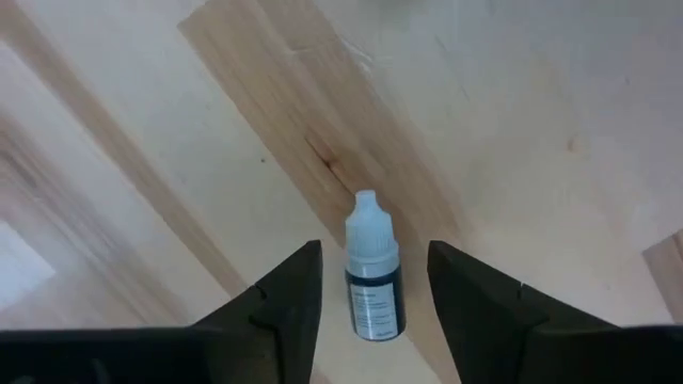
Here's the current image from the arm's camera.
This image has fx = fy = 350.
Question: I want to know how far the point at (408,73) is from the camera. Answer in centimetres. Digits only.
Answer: 10.8

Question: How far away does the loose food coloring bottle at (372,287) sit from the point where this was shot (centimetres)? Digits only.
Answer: 11.0

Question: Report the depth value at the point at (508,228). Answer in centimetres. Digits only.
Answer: 12.3

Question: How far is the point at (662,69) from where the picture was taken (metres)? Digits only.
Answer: 0.110

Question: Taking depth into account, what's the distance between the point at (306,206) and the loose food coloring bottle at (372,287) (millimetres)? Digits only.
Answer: 35

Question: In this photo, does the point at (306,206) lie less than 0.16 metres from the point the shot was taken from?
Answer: yes

